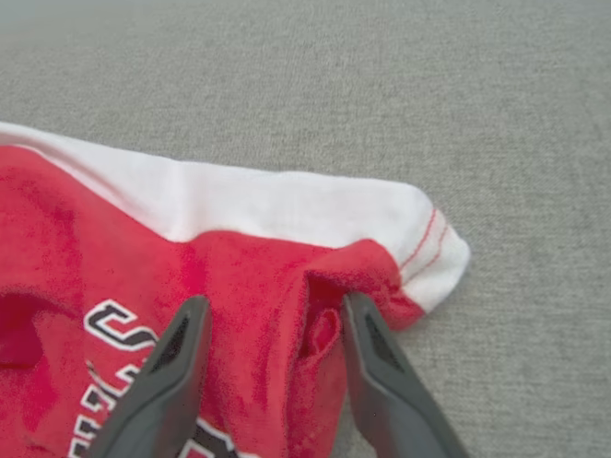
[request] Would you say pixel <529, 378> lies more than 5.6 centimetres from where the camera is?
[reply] Yes
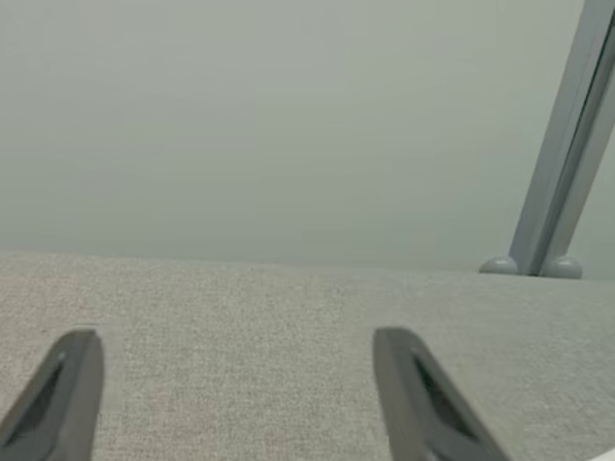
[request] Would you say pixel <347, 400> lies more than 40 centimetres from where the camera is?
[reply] No
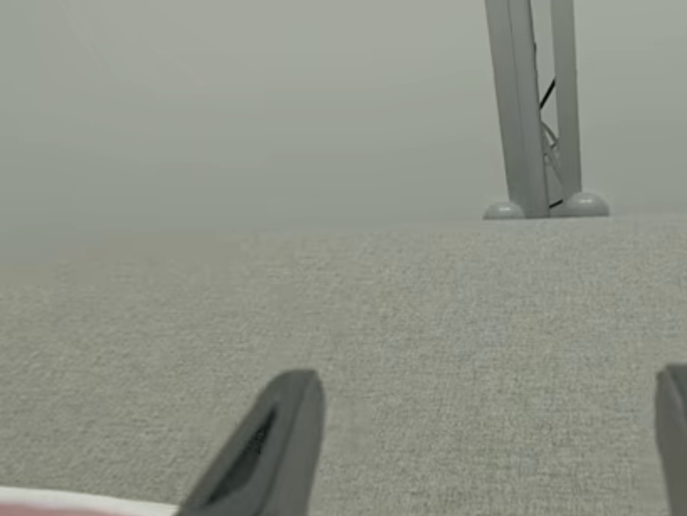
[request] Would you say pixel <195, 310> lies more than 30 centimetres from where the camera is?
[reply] Yes
